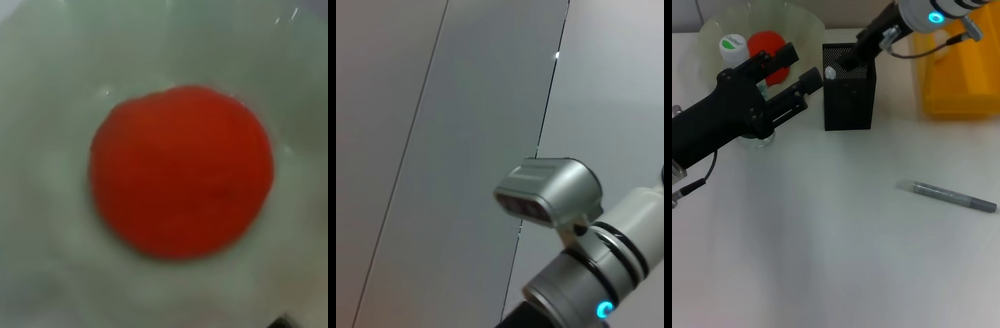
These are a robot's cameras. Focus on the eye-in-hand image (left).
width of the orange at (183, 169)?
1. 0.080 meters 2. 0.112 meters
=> 1
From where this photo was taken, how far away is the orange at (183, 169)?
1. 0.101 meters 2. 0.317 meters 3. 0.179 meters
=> 2
